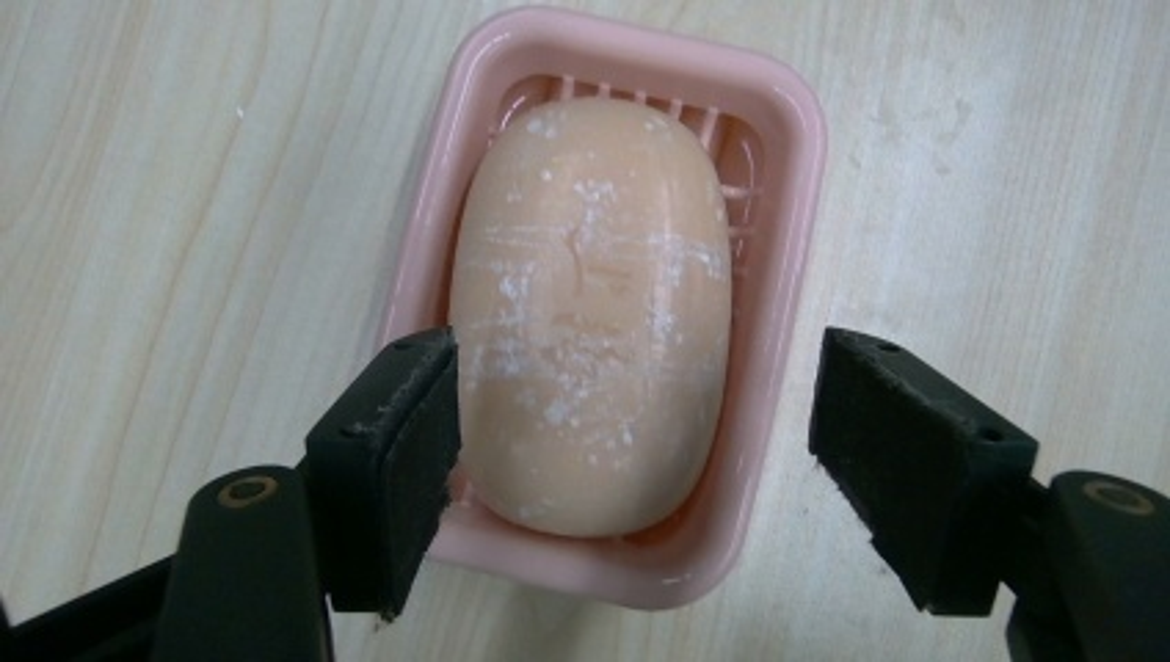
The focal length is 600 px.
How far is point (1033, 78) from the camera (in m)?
0.162
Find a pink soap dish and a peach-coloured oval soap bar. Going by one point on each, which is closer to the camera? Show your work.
Pink soap dish: at (542, 56), depth ≈ 14.5 cm
Peach-coloured oval soap bar: at (591, 285), depth ≈ 11.4 cm
Comparison: 11.4 < 14.5
Answer: peach-coloured oval soap bar
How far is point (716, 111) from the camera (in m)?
0.147
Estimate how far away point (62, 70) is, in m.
0.165
